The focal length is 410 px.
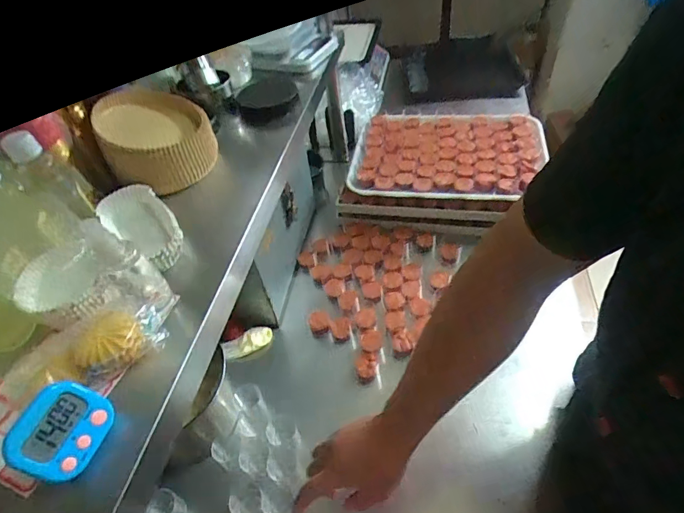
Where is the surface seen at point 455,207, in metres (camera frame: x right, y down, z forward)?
(0.233, -0.101, 0.847)

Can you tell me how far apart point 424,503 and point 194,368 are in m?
0.395

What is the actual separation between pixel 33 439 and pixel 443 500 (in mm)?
526

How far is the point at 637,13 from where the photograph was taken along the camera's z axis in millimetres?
1961

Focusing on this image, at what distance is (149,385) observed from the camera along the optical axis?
41.9 cm

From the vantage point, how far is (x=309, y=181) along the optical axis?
1028mm

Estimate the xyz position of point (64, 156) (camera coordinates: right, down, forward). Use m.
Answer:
(-0.350, -0.127, 0.522)

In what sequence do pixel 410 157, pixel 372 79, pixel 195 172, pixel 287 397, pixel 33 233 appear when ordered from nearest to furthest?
pixel 33 233 < pixel 195 172 < pixel 287 397 < pixel 410 157 < pixel 372 79

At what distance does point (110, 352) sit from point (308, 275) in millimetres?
503

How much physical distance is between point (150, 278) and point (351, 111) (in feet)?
2.895

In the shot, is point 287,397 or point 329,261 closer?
point 287,397

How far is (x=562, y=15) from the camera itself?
1945mm

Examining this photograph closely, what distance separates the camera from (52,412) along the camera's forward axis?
33.4cm

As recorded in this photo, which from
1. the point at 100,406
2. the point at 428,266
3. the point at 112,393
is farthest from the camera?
the point at 428,266

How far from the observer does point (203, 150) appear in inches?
23.58

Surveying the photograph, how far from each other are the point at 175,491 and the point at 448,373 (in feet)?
1.509

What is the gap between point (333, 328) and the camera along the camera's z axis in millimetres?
761

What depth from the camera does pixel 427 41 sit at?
6.468ft

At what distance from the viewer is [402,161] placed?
0.918 m

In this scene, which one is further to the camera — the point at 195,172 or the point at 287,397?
the point at 287,397

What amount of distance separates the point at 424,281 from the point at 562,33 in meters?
1.810

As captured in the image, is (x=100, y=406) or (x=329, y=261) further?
(x=329, y=261)

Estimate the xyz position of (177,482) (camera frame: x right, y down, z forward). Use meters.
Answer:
(-0.249, 0.342, 0.626)
